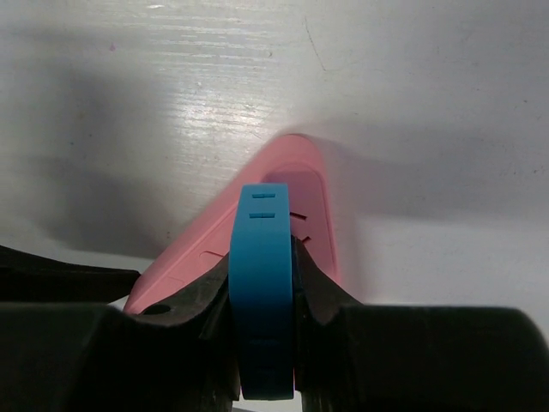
the pink triangular socket block near (290, 160) from gripper fingertips (centimetres) = 3.9
